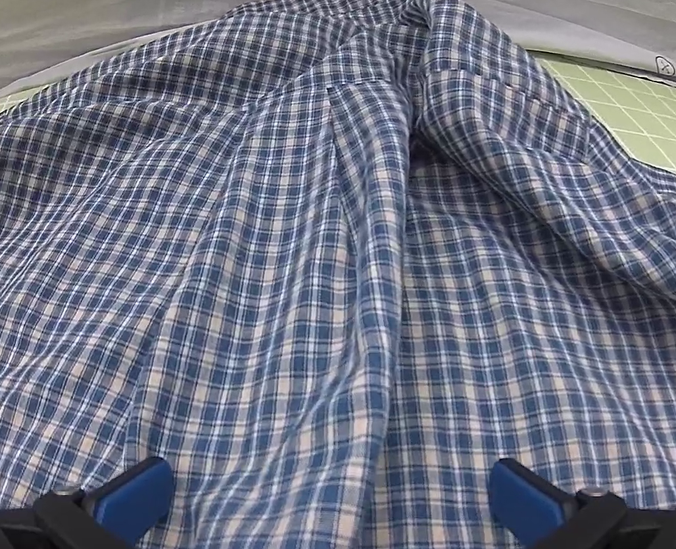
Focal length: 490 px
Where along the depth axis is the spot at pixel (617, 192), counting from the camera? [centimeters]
20.3 centimeters.
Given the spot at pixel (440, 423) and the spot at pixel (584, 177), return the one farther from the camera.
The spot at pixel (584, 177).
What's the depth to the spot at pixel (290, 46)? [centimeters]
29.4 centimeters.
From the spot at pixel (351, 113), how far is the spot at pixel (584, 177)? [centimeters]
12.2 centimeters.
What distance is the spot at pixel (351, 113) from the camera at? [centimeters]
25.0 centimeters.
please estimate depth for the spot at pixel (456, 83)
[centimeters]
22.9 centimeters.
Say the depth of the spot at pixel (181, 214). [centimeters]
21.8 centimeters.
